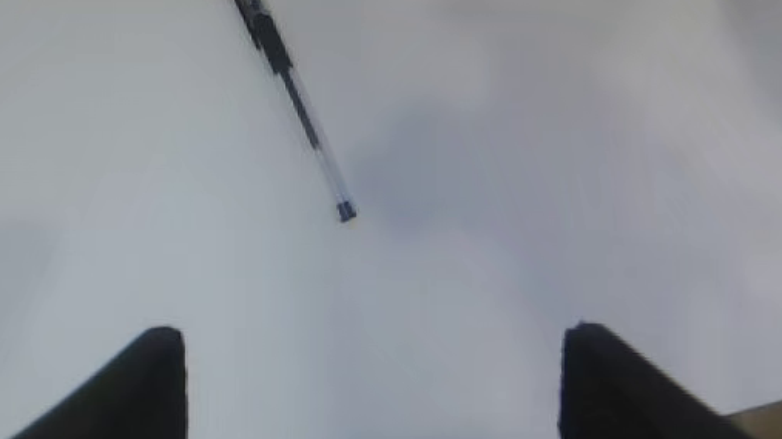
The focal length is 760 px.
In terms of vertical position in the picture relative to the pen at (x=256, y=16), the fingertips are further down.
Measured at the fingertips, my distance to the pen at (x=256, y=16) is 29.4 cm.
